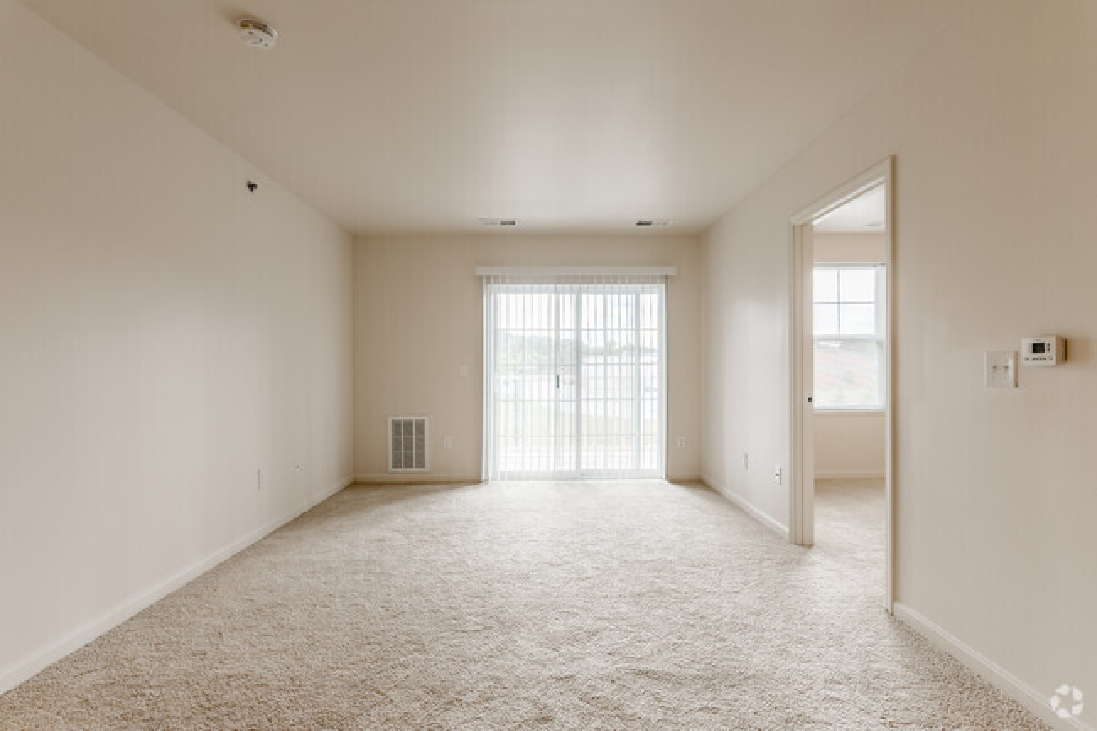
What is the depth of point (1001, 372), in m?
1.950
